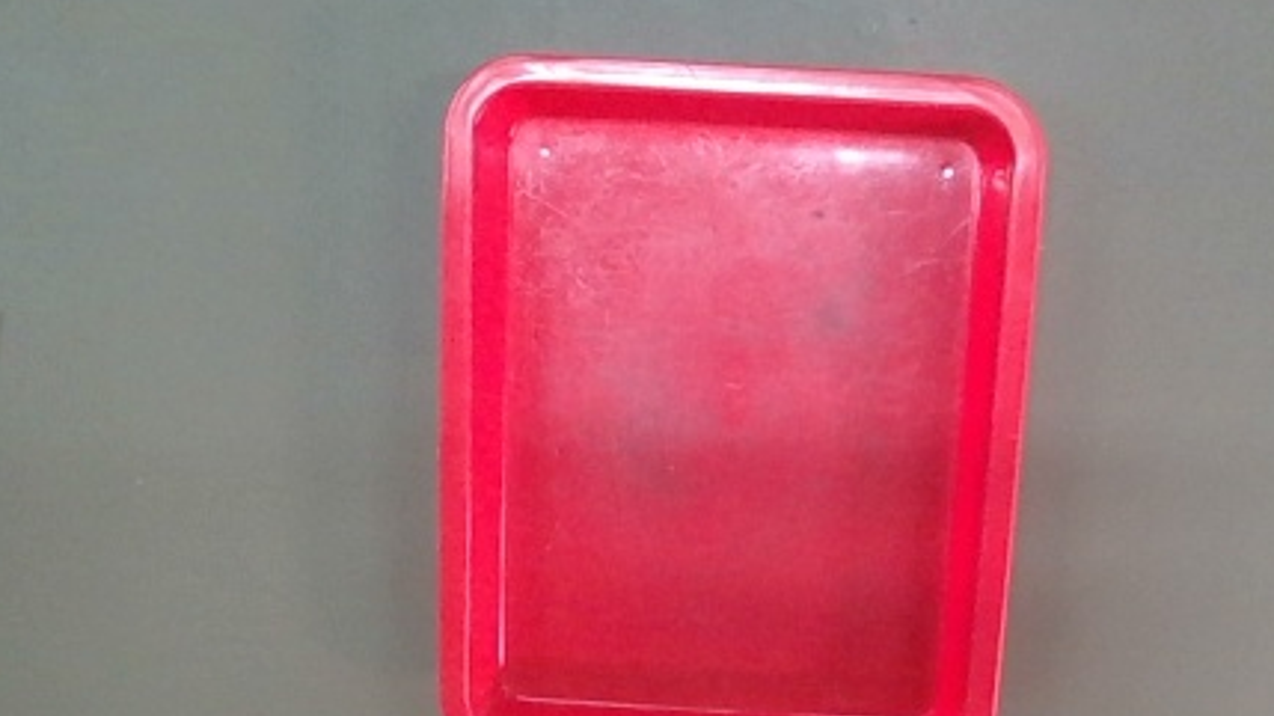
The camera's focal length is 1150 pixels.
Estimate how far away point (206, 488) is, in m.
0.564
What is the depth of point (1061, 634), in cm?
56.5
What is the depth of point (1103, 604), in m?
0.563
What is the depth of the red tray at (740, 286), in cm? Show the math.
Actual size ≈ 26.3 cm
Edge pixels: (444, 409), (1019, 438)
Size in the image = √((1019 - 444)² + (438 - 409)²) = 576 px
Distance from the camera = focal length × actual size / size in the image = 1150 × 26.3 / 576 = 52.5 cm
